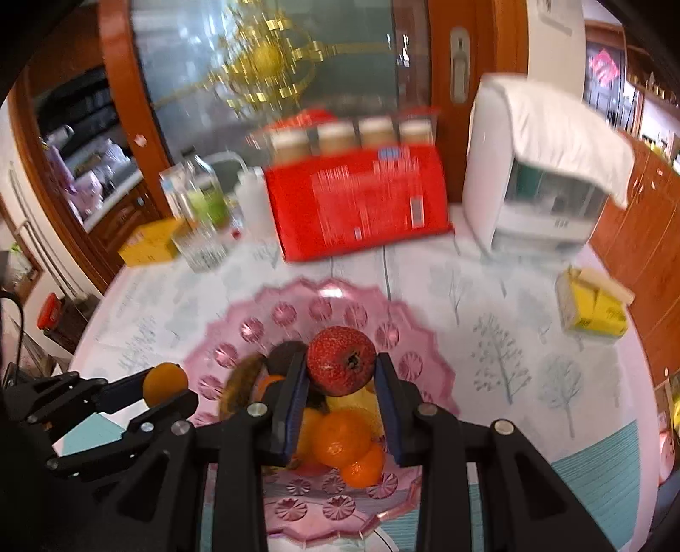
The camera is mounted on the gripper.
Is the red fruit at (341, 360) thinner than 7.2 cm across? yes
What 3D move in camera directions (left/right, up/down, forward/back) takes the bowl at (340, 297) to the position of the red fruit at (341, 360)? right 0 cm, then down 2 cm, then back 19 cm
